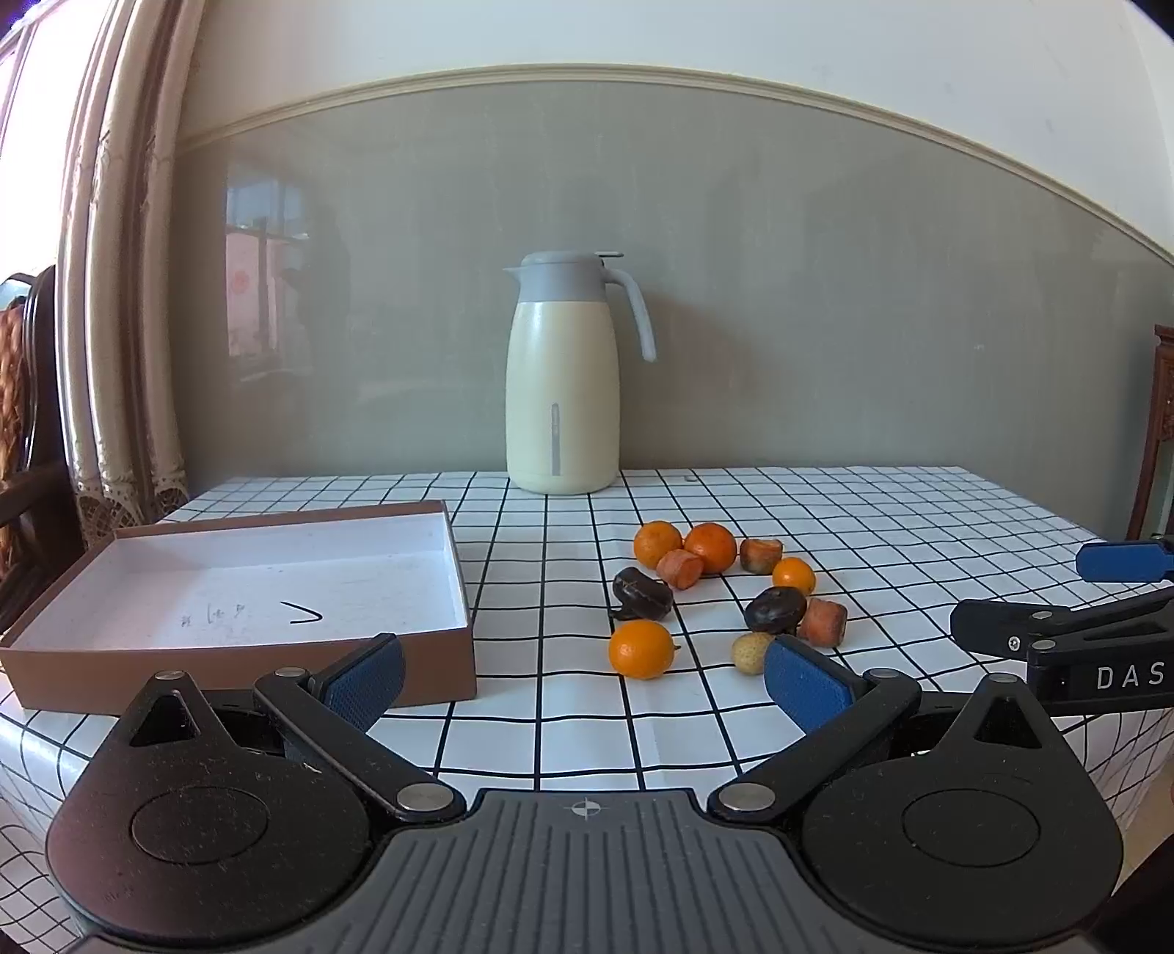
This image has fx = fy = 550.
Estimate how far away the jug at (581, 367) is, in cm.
62.0
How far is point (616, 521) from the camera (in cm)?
54.9
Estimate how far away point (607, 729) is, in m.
0.265
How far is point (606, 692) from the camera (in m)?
0.294
